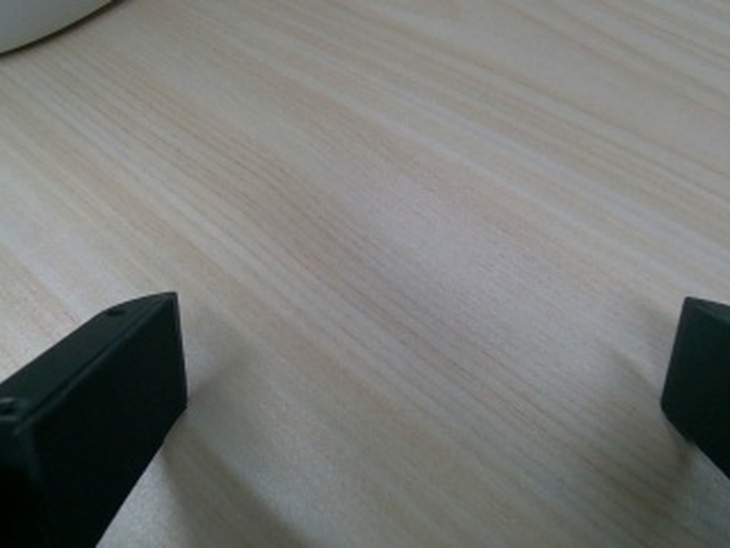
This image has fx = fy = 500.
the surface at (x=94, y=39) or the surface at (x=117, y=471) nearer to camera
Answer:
The closer one is the surface at (x=117, y=471).
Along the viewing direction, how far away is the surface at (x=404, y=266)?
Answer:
I'd estimate 11.2 cm.
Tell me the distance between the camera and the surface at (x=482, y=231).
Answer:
Estimated at 11.5 cm.
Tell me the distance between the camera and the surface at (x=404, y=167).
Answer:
12.4 cm.
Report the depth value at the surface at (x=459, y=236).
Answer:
Maybe 11.5 cm.
